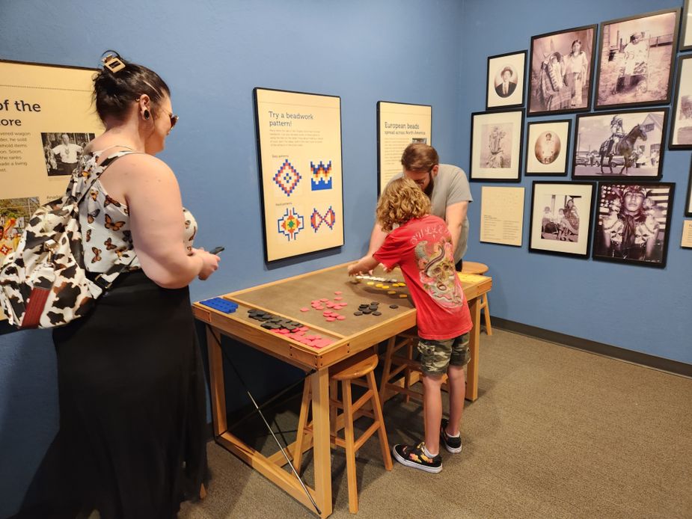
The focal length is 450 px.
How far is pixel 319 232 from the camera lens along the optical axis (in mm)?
2662

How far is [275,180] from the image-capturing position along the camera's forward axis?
2.37m

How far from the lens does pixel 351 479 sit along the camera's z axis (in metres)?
1.83

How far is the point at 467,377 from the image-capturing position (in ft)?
8.83

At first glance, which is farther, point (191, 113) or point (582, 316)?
point (582, 316)

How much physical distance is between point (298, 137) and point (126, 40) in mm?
913

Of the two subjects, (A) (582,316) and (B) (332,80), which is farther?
(A) (582,316)

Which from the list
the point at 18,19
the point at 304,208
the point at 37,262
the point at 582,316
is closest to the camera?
the point at 37,262

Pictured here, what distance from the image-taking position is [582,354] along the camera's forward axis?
317cm

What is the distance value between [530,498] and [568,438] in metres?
0.52

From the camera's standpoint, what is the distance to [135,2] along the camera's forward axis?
1.80 metres

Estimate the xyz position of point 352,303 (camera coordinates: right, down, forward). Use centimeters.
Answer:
(3, 20, 211)

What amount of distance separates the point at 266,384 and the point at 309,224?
0.92 m

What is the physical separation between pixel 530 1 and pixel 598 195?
1.40m

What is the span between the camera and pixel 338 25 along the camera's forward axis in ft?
8.41

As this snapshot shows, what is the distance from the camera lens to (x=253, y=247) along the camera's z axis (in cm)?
236

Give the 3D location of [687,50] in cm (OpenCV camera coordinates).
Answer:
(193, -118, 256)

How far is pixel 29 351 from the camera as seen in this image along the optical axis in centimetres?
172

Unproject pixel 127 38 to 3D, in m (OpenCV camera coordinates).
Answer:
(-0.87, -0.88, 1.81)

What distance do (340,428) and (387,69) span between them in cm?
221

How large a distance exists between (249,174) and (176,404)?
1267 mm

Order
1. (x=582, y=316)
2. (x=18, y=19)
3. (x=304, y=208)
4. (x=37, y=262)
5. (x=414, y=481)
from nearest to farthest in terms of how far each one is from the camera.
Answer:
(x=37, y=262), (x=18, y=19), (x=414, y=481), (x=304, y=208), (x=582, y=316)

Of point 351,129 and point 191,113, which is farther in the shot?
point 351,129
